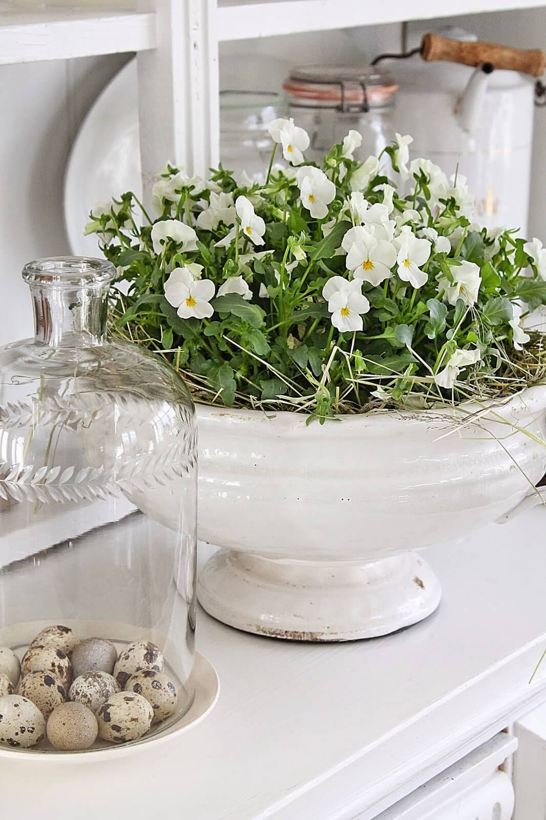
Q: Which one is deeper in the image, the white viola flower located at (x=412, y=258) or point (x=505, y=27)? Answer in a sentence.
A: Out of point (x=505, y=27) and the white viola flower located at (x=412, y=258), the one further from the camera is point (x=505, y=27).
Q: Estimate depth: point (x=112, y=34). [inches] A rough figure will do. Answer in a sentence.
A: Point (x=112, y=34) has a depth from the camera of 38 in.
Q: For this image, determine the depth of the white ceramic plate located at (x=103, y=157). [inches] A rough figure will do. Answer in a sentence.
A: The white ceramic plate located at (x=103, y=157) sits 47 in from the camera.
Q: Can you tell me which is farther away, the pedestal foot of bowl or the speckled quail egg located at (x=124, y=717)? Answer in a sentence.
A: Between the pedestal foot of bowl and the speckled quail egg located at (x=124, y=717), the one lying at greater depth is the pedestal foot of bowl.
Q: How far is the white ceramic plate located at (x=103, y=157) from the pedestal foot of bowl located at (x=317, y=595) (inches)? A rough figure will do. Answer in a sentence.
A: The segment joining the white ceramic plate located at (x=103, y=157) and the pedestal foot of bowl located at (x=317, y=595) has a length of 17 in.
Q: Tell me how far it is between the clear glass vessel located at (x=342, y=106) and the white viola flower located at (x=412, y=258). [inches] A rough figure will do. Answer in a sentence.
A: The white viola flower located at (x=412, y=258) lies at a distance from the clear glass vessel located at (x=342, y=106) of about 18 in.
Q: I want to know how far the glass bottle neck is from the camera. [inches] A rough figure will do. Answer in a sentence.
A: The camera is separated from the glass bottle neck by 33 in.
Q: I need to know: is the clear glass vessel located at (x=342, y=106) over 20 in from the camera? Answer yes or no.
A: Yes.
